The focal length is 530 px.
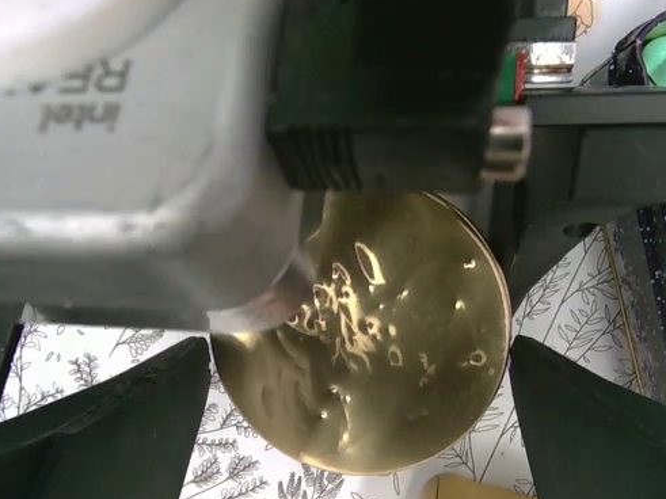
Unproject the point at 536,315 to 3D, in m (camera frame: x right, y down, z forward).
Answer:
(0.077, 0.025, 0.195)

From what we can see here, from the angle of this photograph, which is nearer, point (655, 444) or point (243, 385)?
point (655, 444)

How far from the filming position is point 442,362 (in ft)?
0.453

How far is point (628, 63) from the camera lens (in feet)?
0.446

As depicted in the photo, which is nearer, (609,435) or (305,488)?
(609,435)

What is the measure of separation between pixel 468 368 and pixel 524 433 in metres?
0.021

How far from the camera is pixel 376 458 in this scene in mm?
142

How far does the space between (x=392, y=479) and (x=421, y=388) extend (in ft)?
0.306

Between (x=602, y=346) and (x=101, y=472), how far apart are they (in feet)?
0.568

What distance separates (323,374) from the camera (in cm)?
14.4

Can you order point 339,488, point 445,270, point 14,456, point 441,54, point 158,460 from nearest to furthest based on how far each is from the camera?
point 441,54 < point 14,456 < point 158,460 < point 445,270 < point 339,488

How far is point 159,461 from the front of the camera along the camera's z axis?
11.3cm

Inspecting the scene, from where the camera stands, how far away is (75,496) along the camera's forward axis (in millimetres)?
81

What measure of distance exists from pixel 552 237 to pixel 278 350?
3.04 inches

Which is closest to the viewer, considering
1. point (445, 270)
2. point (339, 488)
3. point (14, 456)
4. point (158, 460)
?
point (14, 456)

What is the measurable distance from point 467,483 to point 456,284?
10.9 cm

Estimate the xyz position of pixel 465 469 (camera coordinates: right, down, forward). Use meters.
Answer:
(0.053, 0.089, 0.206)

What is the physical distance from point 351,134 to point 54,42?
2.0cm

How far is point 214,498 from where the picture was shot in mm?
230

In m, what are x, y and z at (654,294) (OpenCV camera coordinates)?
(0.092, 0.013, 0.146)

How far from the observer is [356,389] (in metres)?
0.143

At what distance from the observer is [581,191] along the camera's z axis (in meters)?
0.085

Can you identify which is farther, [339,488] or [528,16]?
[339,488]
